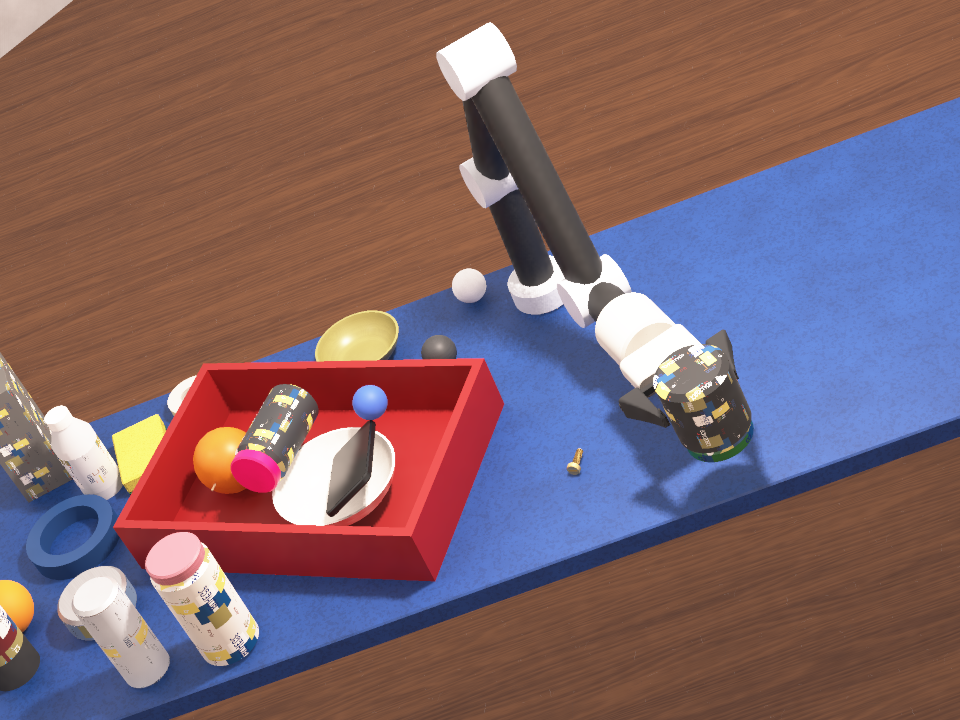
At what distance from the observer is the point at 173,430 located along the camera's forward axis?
208.1 centimetres

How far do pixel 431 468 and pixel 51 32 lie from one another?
3363 millimetres

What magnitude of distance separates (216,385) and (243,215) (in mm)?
1792

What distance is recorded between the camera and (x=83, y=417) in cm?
356.3

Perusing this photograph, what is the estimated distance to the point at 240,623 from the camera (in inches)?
73.24

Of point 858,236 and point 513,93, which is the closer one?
point 513,93

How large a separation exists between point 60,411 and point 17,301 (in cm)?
195.0

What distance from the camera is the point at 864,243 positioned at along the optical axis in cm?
204.0

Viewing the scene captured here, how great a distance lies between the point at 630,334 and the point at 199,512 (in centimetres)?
58.2

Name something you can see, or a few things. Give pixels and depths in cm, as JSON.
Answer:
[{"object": "jar", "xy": [201, 598], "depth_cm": 181.1}, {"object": "sponge", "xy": [137, 448], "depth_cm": 216.0}]

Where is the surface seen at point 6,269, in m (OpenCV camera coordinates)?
(-1.092, -0.209, 4.066)

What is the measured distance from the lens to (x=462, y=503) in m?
1.938

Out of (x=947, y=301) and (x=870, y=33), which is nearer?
(x=947, y=301)

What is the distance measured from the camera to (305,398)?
6.646 ft

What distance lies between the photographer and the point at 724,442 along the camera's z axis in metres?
1.745

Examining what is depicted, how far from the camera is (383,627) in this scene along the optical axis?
1.859m

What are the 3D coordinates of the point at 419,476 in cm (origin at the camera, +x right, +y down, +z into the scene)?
(-6.8, 13.2, 199.5)

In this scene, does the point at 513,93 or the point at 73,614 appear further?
the point at 73,614
